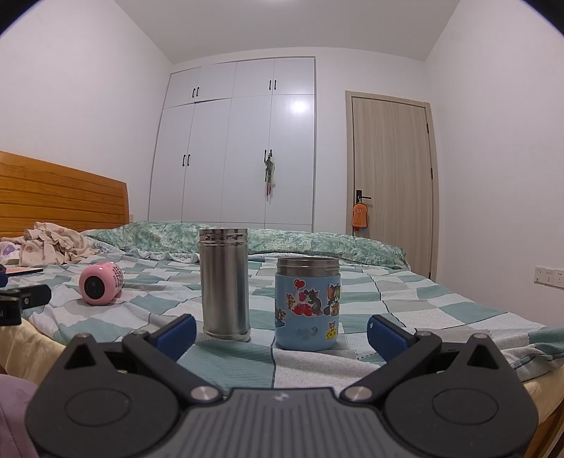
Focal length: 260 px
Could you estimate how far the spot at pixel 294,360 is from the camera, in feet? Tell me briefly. About 0.8 feet from the camera.
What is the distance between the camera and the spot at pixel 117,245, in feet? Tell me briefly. It's about 4.1 feet away.
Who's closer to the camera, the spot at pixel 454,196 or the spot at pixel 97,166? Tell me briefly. The spot at pixel 97,166, by the look of it.
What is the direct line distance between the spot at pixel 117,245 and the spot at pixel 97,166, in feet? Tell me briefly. ~3.4 feet
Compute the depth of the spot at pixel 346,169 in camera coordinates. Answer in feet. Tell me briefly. The depth is 7.6 feet.
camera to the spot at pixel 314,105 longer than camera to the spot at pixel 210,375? yes
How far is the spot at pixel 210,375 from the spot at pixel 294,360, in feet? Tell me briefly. About 0.3 feet.
